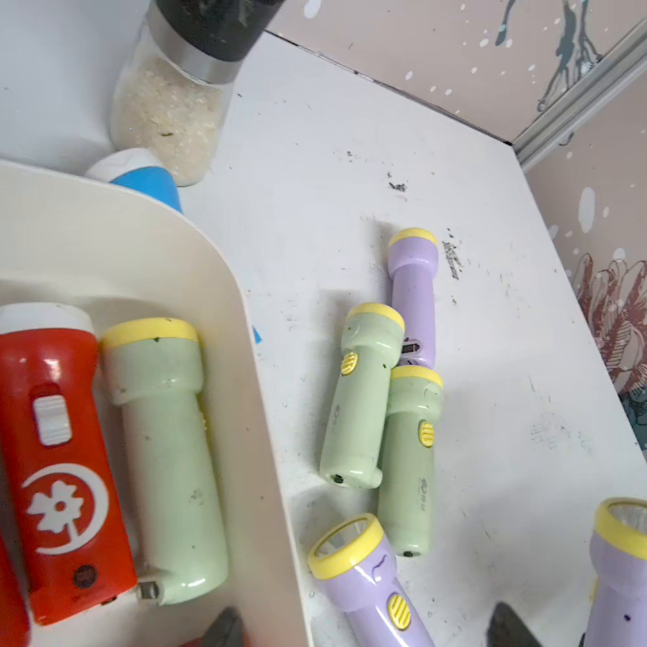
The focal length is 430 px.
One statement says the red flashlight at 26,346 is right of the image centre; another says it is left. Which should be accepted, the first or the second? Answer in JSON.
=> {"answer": "the second"}
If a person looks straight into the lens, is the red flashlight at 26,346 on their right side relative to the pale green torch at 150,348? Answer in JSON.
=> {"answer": "yes"}
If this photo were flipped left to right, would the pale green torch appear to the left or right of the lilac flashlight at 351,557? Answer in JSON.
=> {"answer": "right"}
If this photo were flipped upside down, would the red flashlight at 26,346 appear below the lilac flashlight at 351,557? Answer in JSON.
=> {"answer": "yes"}
